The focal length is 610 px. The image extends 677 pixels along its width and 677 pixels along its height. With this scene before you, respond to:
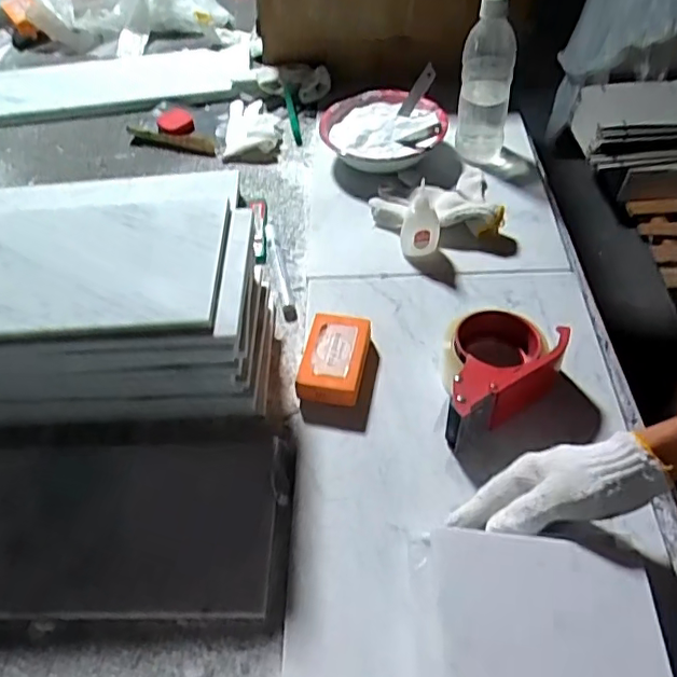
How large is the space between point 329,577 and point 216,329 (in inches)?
8.68

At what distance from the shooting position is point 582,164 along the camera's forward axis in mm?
2032

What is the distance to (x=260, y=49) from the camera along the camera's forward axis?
3.602 ft

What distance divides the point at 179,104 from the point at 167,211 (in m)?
0.529

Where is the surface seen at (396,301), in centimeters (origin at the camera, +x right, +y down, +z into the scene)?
(6.5, -4.2, 69.1)

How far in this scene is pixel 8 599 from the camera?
50.5 centimetres

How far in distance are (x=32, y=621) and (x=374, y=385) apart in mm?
359

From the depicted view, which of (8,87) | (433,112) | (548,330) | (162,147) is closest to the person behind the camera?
(548,330)

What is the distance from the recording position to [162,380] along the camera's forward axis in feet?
1.786

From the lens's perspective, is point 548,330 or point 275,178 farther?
point 275,178

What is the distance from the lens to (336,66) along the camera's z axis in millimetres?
1028

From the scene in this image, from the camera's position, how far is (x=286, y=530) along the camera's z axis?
20.79 inches

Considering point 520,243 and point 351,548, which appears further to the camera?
point 520,243

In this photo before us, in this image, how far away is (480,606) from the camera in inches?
15.71

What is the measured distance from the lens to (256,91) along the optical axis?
0.992 meters

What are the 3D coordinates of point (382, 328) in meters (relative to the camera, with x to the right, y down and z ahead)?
(0.047, -0.011, 0.665)

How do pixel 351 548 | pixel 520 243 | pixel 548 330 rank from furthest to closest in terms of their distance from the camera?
1. pixel 520 243
2. pixel 548 330
3. pixel 351 548

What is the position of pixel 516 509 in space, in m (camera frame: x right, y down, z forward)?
(0.132, 0.126, 0.453)

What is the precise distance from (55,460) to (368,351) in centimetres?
31.5

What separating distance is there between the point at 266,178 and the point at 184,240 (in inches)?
14.53

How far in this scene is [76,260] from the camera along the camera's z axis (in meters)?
0.519

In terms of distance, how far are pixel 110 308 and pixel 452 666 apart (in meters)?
0.353

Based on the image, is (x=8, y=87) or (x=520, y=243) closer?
(x=520, y=243)
